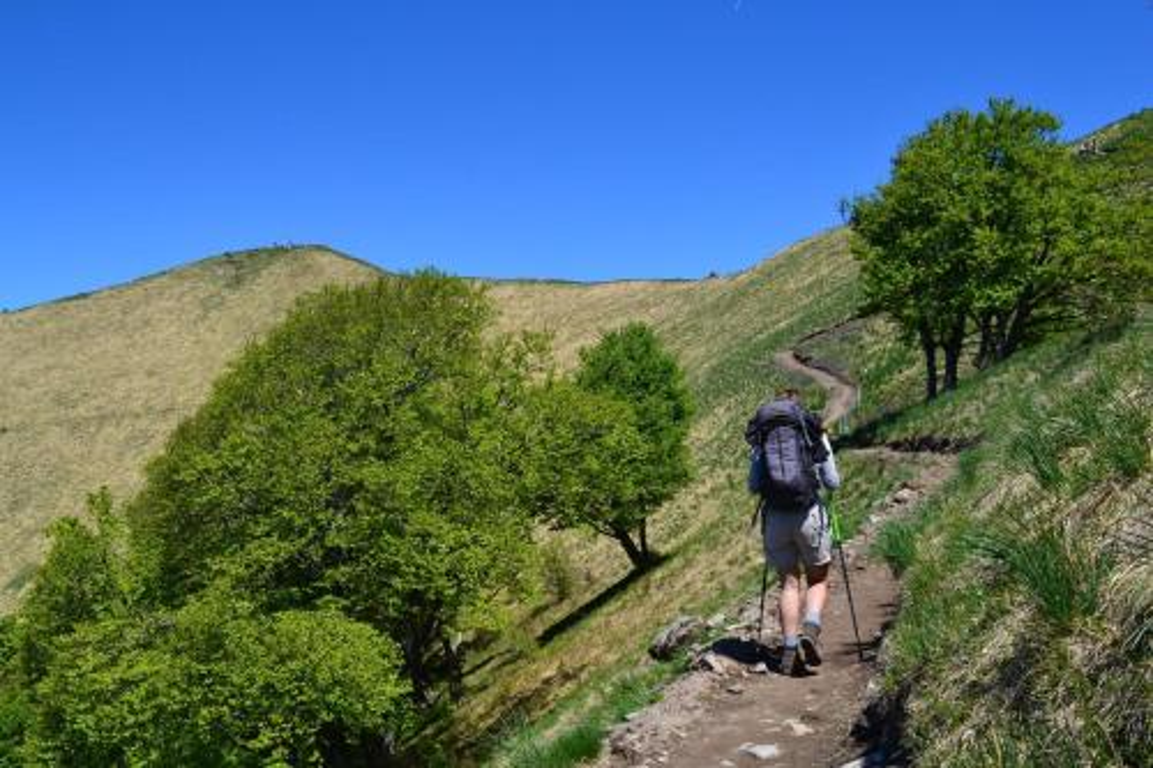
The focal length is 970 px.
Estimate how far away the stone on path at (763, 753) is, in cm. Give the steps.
Edges: (740, 751), (781, 751)
True size ≈ 33.5 cm
Size in pixels = 781 − 740 = 41 px
Depth = focal length × true size / size in pixels = 970 × 33.5 / 41 = 792.6 cm
